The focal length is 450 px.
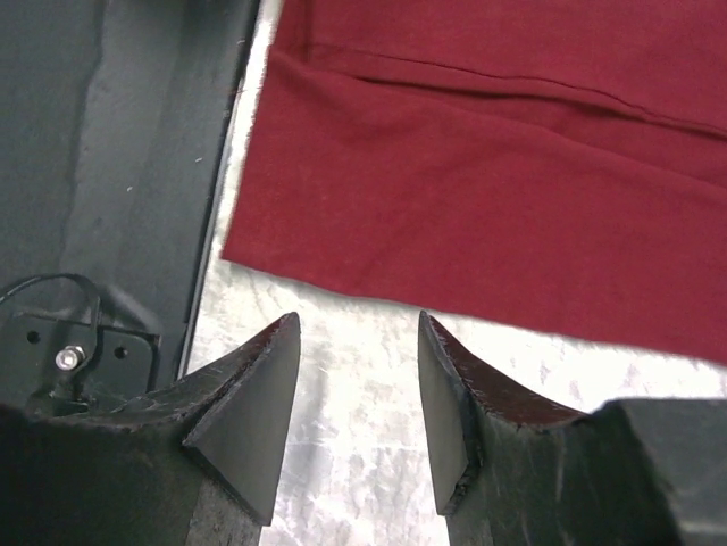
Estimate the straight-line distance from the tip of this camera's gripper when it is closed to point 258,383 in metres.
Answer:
0.06

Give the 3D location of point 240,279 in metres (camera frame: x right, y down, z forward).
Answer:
(-0.070, 0.005, 0.235)

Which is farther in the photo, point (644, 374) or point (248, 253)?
point (644, 374)

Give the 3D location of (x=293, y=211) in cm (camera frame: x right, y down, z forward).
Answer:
(-4.1, -3.1, 23.1)

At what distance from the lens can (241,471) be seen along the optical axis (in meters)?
0.09

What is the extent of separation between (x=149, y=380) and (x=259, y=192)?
0.11 metres

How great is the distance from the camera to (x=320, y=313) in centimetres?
24.2

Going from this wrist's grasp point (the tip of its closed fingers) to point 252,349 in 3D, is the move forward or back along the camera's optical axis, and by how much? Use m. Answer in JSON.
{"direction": "back", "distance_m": 0.039}

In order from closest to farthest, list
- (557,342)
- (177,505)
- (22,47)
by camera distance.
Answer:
(177,505), (22,47), (557,342)

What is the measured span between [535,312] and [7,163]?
0.28 m

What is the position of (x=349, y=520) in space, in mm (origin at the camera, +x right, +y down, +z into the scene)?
(-13, 143, 255)

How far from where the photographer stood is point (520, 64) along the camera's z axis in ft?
0.80

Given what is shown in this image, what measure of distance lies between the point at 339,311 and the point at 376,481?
0.10 meters

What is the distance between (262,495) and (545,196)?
215 mm

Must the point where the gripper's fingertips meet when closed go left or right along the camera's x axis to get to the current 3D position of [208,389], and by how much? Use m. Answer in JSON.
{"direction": "left", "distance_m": 0.026}

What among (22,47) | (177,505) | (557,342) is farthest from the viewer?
(557,342)

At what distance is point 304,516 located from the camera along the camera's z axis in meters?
0.25

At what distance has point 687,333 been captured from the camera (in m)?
0.27

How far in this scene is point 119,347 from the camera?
8.84 inches

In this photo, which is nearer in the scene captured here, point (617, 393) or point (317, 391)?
point (317, 391)

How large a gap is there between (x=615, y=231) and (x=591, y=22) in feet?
0.39

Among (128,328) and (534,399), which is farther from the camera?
(128,328)

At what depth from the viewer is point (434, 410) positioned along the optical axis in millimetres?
105

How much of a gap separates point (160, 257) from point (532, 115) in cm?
21.3

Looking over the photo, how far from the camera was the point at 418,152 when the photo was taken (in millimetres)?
239

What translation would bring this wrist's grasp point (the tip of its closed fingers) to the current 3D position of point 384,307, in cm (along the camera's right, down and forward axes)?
(1.2, 0.2, 9.8)

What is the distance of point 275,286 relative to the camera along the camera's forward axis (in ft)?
0.78
